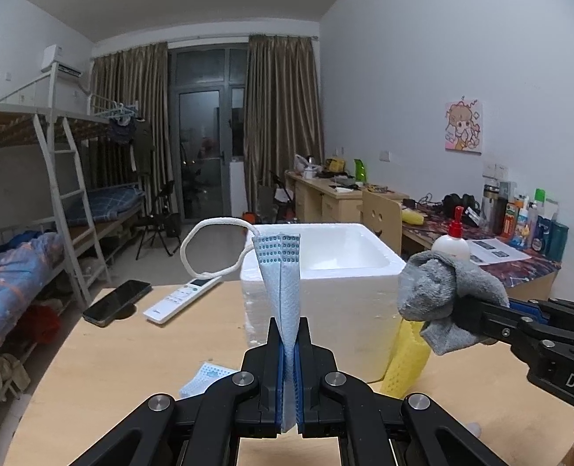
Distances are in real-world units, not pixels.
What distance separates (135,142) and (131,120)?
463 millimetres

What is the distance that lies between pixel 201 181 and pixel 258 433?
387.9cm

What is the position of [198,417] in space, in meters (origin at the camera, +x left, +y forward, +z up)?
(0.024, 0.058, -0.049)

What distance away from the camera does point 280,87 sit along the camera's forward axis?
3.315m

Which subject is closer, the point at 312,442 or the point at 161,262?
the point at 312,442

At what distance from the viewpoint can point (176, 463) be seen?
51 millimetres

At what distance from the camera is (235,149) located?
364.0 cm

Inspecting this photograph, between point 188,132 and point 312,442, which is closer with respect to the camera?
point 312,442

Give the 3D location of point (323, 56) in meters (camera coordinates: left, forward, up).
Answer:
(-0.501, 3.134, 2.454)

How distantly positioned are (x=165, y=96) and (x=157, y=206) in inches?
60.16

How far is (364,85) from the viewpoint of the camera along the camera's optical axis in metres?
2.249

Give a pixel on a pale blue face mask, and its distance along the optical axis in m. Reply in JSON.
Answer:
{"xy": [284, 288], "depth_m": 0.101}

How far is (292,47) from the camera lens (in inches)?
124.67

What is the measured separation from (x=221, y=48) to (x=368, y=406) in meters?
4.198

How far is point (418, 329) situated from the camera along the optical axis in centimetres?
25.0

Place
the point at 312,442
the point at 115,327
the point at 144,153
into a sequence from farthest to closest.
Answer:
the point at 144,153, the point at 115,327, the point at 312,442

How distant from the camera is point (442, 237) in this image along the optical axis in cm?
42.6

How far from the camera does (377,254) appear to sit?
0.309 metres
